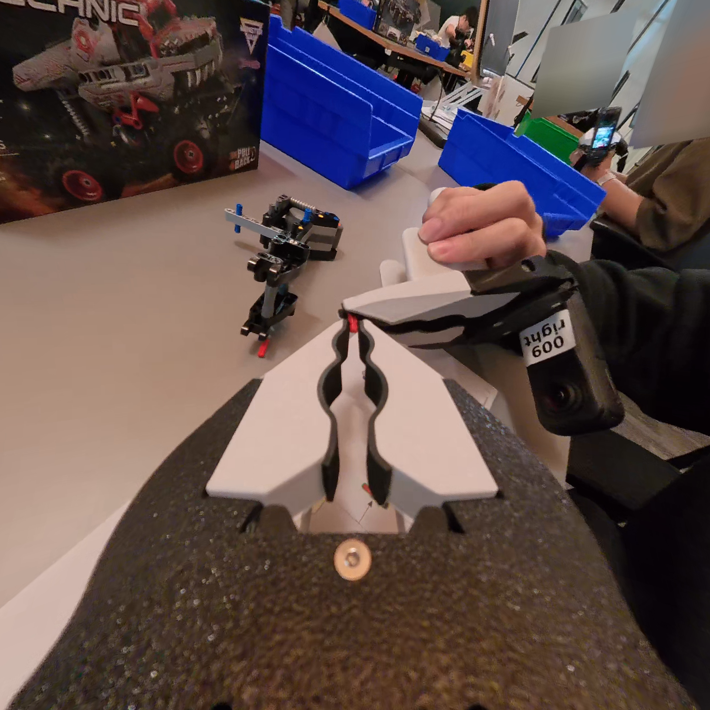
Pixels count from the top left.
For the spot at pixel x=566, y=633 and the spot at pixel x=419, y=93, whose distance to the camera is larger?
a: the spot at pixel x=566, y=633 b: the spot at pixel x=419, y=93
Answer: b
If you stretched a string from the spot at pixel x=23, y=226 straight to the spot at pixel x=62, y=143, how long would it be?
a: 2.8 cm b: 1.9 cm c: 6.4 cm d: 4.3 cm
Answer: c
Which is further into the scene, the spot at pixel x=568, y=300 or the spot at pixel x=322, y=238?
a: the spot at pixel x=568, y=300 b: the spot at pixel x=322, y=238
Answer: b
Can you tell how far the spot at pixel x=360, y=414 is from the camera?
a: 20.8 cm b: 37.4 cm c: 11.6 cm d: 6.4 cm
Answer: a
